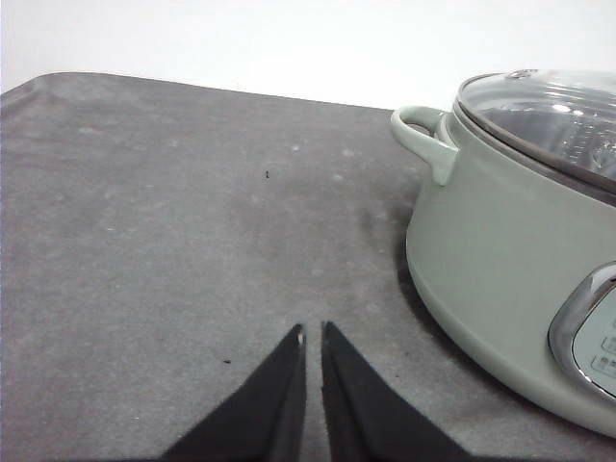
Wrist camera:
how about the steamer located at (525, 230), is it farther than 50 centimetres from the camera Answer: No.
Camera-to-point at (120, 201) range? Reply in plain English. Answer: The camera is separated from the point at (120, 201) by 38.6 centimetres.
The point at (48, 371) closer than the point at (12, 285)? Answer: Yes.
How far does the camera sit from the point at (478, 293)? Reply in plain English. Answer: Relative to the camera, the point at (478, 293) sits at a depth of 24.1 centimetres.
In this picture, how far from the camera is the point at (319, 295)? Reply in plain English. Answer: In camera coordinates, the point at (319, 295) has a depth of 31.7 centimetres.
how far away is the point at (265, 420) from the camera in this shot
Reply in plain English. Answer: The point at (265, 420) lies at roughly 8.1 centimetres from the camera.
